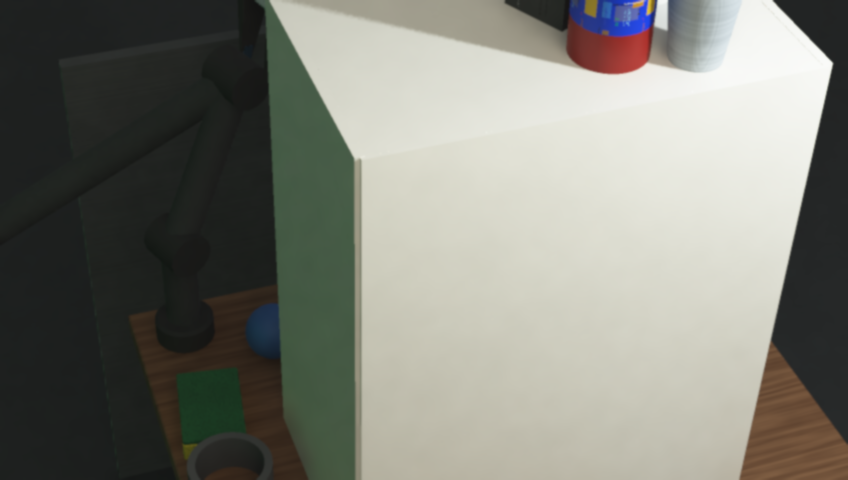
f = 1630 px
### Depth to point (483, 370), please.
roughly 1.55 meters

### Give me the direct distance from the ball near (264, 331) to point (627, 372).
roughly 0.50 meters

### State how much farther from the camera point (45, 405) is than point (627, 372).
roughly 1.14 meters

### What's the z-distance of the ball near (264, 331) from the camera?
roughly 1.93 meters

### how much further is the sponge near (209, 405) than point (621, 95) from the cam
roughly 0.46 meters

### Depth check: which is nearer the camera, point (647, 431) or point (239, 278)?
point (647, 431)

